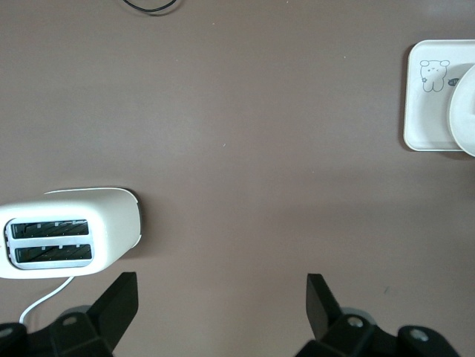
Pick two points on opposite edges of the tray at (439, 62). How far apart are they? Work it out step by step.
True span ≈ 22.0 cm
Edge pixels: (435, 150), (443, 40)
Apparent span = √((443 − 435)² + (150 − 40)²) = 110 px
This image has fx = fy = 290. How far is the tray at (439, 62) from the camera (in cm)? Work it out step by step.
Distance from the camera = focal length × true span ÷ apparent span = 290 × 22.0 ÷ 110 = 58.0 cm
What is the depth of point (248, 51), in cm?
58.5
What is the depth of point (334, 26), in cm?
57.9
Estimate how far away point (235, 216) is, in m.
0.62
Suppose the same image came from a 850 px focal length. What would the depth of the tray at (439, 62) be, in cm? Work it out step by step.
Distance from the camera = focal length × true span ÷ apparent span = 850 × 22.0 ÷ 110 = 170.0 cm
